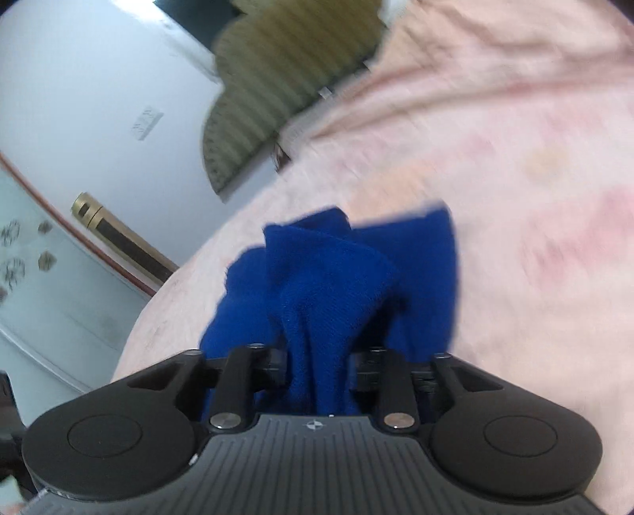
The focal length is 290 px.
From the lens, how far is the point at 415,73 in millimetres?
310

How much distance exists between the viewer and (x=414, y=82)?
29.2 centimetres

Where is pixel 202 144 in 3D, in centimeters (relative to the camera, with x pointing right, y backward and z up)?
(-51.2, -119.6, 54.5)

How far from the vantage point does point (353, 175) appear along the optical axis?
30.3cm

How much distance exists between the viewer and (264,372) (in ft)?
0.306

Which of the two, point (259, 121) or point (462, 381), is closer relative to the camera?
point (462, 381)

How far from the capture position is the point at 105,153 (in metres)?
1.114

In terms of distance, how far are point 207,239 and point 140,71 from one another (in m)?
0.948

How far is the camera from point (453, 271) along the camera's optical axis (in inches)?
5.20

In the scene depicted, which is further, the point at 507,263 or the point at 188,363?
the point at 507,263

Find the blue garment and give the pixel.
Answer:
[337,278]

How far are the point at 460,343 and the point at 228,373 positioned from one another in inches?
3.86

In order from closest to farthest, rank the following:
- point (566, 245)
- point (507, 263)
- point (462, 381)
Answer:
point (462, 381), point (566, 245), point (507, 263)

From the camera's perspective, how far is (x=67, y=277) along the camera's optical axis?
1072 mm

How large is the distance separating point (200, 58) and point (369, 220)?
1.335 metres

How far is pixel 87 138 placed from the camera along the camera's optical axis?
3.436 feet

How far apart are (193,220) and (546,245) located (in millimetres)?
1485

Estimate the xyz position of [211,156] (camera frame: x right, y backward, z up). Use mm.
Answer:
(-472, -1230, 494)
